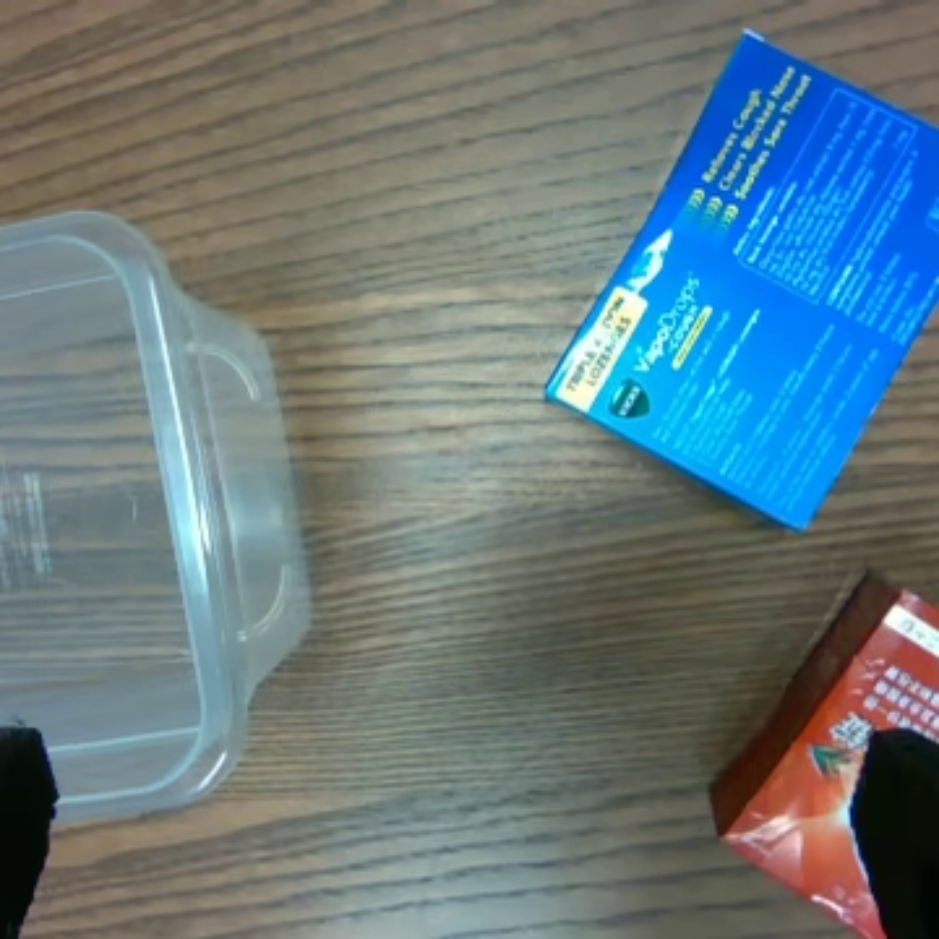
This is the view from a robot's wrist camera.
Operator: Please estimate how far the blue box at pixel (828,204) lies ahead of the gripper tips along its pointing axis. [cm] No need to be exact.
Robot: 16 centimetres
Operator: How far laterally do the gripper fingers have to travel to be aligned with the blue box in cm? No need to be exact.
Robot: right: 10 centimetres
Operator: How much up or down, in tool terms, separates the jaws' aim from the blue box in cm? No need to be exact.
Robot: up: 4 centimetres
